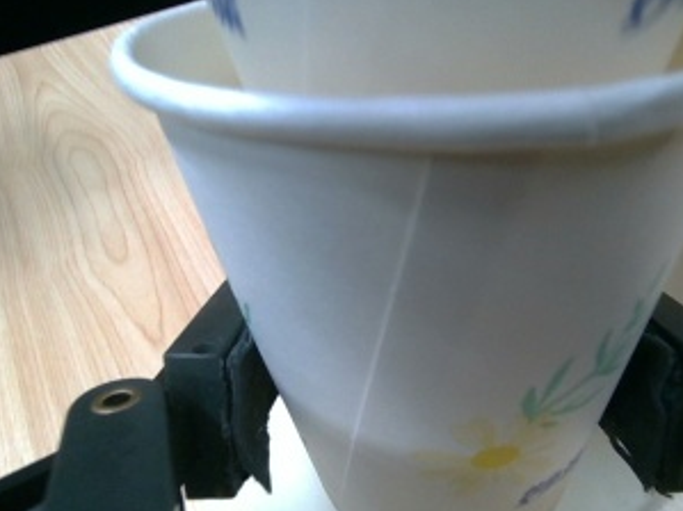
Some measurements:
Q: What's nearer the camera in this picture, the point at (x=10, y=304) or the point at (x=677, y=142)?
A: The point at (x=677, y=142).
Q: Q: distance between the point at (x=83, y=217) and the point at (x=10, y=304)?
A: Around 49 mm.
Q: Is the point at (x=211, y=124) more distant from the camera than 80 mm?
A: No.
Q: Find the distance between the point at (x=83, y=217) and the camera.
A: Around 228 mm.
Q: Which is nearer to the camera, would you say: the point at (x=398, y=461) or the point at (x=163, y=229)?
A: The point at (x=398, y=461).
Q: What distance separates the point at (x=677, y=142) from the point at (x=17, y=220)?
A: Around 258 mm.
Q: Can you tell how far the point at (x=17, y=220) is from the camera?
A: Around 232 mm.
Q: If I drew a straight line from the point at (x=211, y=124) to the point at (x=163, y=229), how long would it be?
A: Around 184 mm.
